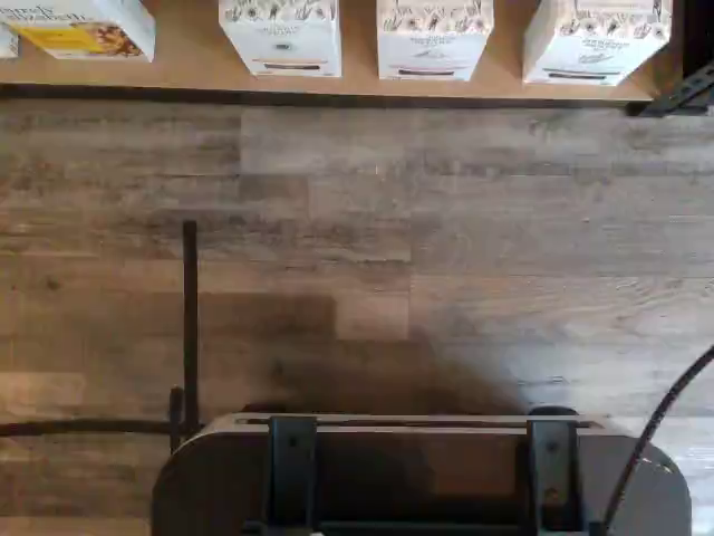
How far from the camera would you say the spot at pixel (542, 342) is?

About 95.9 centimeters.

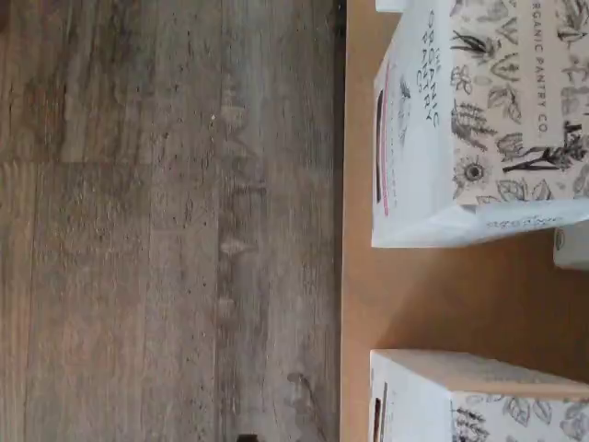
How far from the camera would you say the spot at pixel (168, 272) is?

About 44.7 centimeters.

